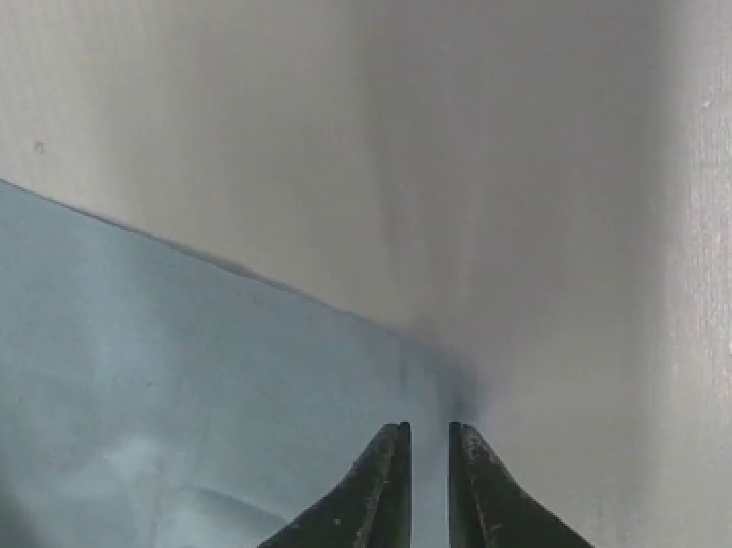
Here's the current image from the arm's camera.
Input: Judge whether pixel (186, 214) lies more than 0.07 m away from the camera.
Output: yes
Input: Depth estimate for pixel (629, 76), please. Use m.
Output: approx. 0.131 m
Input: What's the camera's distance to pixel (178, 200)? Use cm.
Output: approx. 16.6 cm
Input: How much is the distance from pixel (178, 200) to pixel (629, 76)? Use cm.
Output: approx. 9.0 cm
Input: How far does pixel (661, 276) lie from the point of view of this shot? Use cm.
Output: approx. 13.8 cm
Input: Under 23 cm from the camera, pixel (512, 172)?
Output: yes
